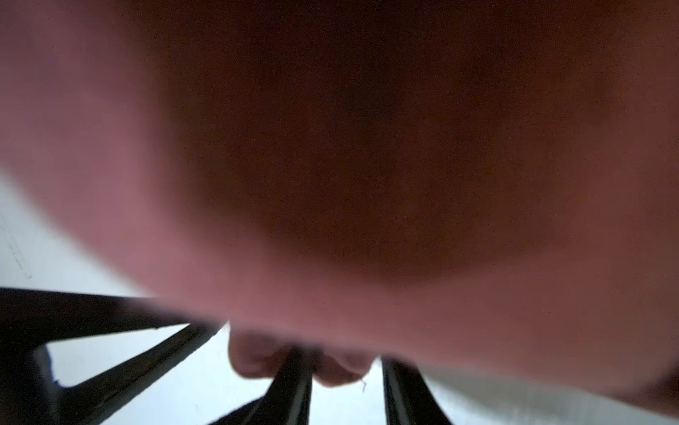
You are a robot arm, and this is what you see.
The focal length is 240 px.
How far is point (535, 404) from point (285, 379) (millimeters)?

85 millimeters

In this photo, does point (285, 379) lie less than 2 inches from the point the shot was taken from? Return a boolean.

false

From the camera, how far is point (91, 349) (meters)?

0.175 meters

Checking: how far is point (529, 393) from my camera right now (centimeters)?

8.2 centimeters

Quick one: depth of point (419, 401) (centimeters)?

6.1 centimeters

